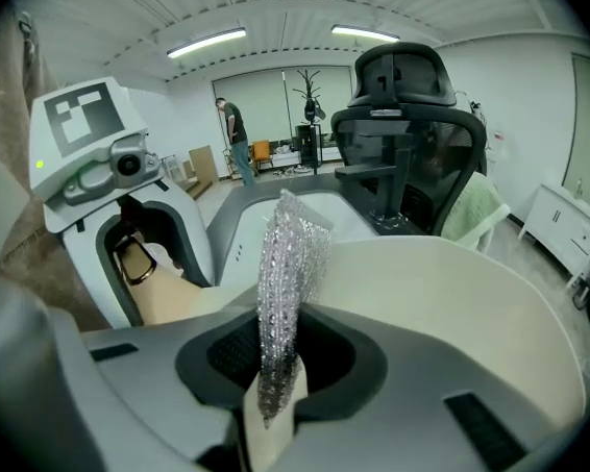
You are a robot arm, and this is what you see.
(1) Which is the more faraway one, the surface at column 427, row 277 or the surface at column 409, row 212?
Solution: the surface at column 409, row 212
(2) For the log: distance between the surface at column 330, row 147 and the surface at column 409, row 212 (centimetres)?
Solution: around 390.2 centimeters
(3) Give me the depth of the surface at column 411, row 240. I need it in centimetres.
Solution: around 13.2 centimeters
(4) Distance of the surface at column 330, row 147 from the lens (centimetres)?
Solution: around 370.3 centimeters
